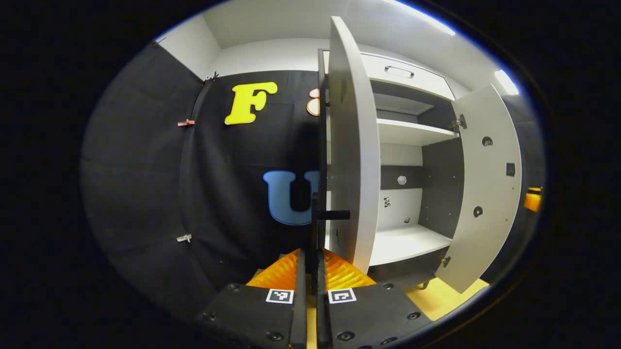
Operator: Estimate the distance from the camera to the surface at (402, 171).
Robot: 18.0 cm.
Operator: So how far away from us is the surface at (273, 72) in this picture?
Robot: 20.7 cm.
Operator: Estimate how far from the lens the surface at (304, 171) is.
Robot: 20.7 cm.
Operator: is the surface at (305, 105) further away than 40 cm from cam
(Y/N)
Robot: N.
